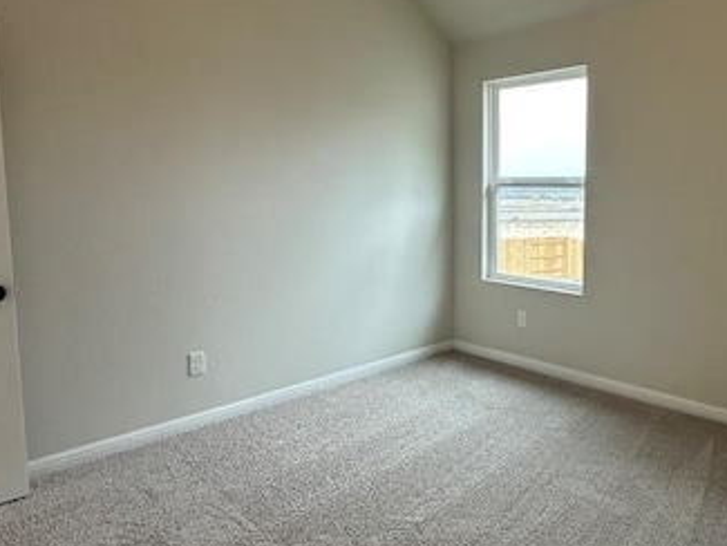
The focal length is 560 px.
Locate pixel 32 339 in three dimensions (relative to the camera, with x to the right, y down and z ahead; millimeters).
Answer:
(-1435, 278, 2811)

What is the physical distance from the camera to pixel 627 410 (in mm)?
3131

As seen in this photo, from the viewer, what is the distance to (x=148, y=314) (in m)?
3.09

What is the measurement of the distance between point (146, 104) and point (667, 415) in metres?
3.28

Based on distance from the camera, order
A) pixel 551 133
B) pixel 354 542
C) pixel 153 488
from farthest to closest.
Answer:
pixel 551 133 > pixel 153 488 > pixel 354 542

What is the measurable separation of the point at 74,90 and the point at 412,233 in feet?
7.26

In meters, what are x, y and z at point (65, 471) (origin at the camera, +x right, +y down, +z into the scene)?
(-1.32, 0.90, 2.91)

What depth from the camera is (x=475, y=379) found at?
377cm

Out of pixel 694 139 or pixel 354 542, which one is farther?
pixel 694 139

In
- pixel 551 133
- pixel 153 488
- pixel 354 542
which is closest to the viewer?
pixel 354 542

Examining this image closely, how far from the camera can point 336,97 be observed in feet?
11.7

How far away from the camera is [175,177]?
3.08m

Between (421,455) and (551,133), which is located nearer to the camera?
(421,455)

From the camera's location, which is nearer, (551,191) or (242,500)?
(242,500)

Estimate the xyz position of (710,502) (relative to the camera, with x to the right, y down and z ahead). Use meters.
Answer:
(1.48, 0.97, 2.20)

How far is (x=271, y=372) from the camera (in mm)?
3536

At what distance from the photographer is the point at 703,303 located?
2909mm

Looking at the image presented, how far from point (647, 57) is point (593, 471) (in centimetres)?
231

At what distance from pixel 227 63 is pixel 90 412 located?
6.22 ft

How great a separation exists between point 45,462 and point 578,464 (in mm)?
2462

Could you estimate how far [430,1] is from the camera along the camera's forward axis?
376 centimetres

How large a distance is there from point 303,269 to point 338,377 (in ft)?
2.56

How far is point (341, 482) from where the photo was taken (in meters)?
2.60
